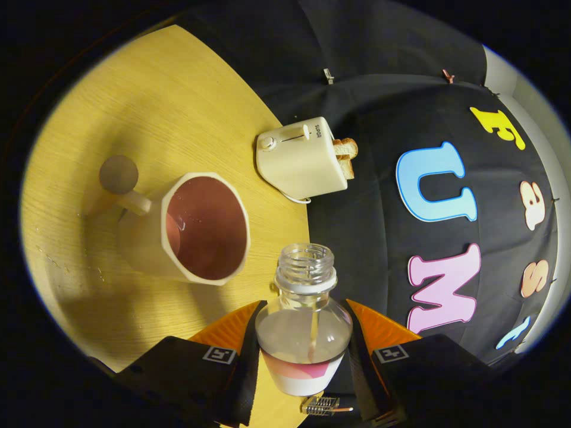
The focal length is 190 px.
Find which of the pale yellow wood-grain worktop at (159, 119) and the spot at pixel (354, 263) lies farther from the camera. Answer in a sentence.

Of the pale yellow wood-grain worktop at (159, 119) and the spot at pixel (354, 263), the one farther from the camera is the spot at pixel (354, 263).

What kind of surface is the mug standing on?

A pale yellow wood-grain tabletop

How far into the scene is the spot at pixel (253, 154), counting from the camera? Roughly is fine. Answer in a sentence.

The z-distance from the camera to the spot at pixel (253, 154) is 41 cm.

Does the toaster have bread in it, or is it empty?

The toaster has bread in it.

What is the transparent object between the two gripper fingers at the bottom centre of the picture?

Bottle

